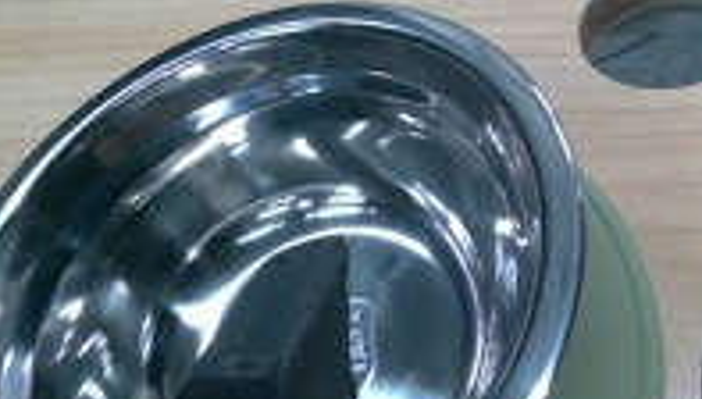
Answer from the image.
How far into the scene is the spot at pixel (23, 236), counting from the camera? 18.4 centimeters
Give the pixel coordinates of the steel bowl. (133, 261)
